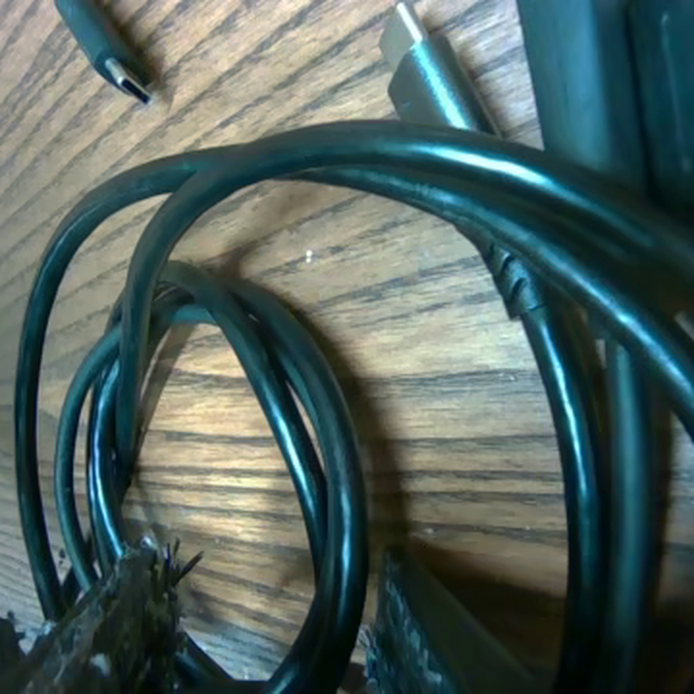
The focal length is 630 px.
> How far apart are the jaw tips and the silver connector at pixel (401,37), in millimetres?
80
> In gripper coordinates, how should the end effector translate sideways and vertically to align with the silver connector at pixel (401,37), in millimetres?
right 17; up 74
